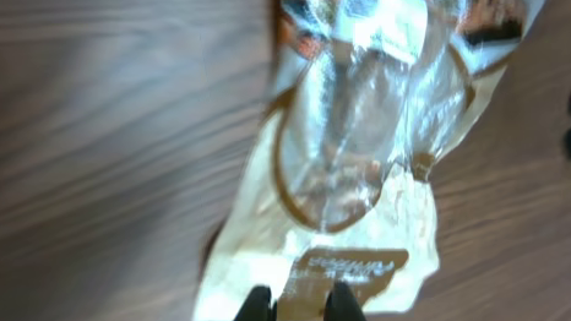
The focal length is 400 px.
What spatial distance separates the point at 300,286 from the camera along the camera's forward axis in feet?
0.762

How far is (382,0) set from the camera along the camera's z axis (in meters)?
0.191

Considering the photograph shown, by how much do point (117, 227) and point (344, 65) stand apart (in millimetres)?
133

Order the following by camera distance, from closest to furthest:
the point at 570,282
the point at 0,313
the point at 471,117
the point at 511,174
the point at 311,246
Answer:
the point at 0,313, the point at 311,246, the point at 471,117, the point at 511,174, the point at 570,282

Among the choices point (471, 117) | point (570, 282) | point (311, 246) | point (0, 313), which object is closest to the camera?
point (0, 313)

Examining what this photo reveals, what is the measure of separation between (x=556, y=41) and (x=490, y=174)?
0.110 metres

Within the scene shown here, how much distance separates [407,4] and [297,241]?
137 mm

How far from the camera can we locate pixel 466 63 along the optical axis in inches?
9.09

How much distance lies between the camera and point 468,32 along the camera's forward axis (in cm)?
22.7

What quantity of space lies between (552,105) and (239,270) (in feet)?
0.863

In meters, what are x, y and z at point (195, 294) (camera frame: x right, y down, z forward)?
(-0.047, 0.070, 0.205)

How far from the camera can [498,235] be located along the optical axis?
0.302 metres

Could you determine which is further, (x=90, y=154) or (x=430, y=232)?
(x=430, y=232)

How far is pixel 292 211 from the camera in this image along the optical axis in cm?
22.1

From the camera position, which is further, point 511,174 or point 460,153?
point 511,174

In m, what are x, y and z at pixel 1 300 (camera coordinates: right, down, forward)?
(-0.123, 0.061, 0.168)

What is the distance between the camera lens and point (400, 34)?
198 millimetres

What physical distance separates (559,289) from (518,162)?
5.68 inches

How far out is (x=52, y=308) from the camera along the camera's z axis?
0.177 m

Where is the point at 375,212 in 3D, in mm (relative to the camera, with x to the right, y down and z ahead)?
(55, 32, 244)

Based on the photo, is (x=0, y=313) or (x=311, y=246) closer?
(x=0, y=313)

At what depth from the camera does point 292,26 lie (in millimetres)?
192

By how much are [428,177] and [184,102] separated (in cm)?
16.2
